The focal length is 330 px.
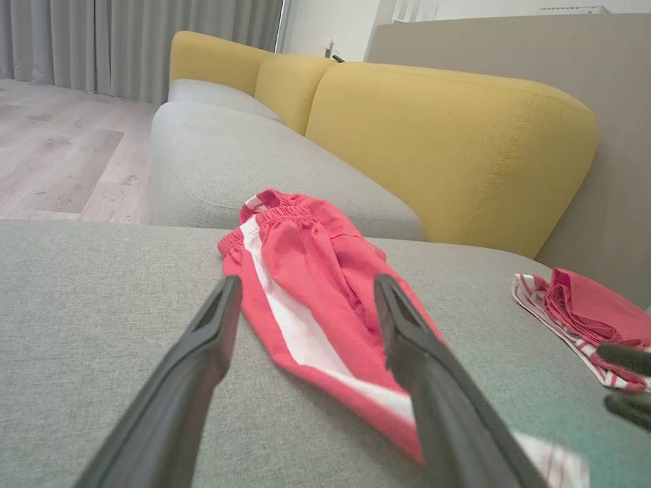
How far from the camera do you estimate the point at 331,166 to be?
90.0 centimetres

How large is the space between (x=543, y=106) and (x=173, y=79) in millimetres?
2616

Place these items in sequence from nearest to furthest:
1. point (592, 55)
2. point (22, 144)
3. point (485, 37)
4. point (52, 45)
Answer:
point (592, 55) → point (485, 37) → point (22, 144) → point (52, 45)

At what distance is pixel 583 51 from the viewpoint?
0.857 metres

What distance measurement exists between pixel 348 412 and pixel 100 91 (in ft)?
12.229

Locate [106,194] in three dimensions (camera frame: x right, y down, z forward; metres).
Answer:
(-0.824, -0.189, 1.198)

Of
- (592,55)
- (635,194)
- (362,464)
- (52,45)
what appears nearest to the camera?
(362,464)

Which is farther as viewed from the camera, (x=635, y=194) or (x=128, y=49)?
(x=128, y=49)

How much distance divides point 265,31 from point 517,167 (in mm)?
3290

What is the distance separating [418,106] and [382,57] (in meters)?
0.910

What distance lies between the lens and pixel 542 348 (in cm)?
32.4

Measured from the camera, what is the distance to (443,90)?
878 millimetres

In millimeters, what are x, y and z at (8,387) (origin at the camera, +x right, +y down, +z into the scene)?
(-162, 73, 150)

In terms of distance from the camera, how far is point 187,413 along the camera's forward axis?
6.3 centimetres

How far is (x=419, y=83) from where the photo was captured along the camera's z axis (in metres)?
0.963

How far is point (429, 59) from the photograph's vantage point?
53.98 inches

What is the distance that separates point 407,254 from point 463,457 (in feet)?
1.362

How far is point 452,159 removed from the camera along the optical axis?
80.2 cm

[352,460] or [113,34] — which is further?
[113,34]

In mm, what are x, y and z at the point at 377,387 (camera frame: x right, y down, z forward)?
(30, 84, 191)

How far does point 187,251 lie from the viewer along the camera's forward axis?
31.5 centimetres

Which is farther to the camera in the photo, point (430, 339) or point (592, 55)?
point (592, 55)

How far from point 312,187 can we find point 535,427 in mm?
556
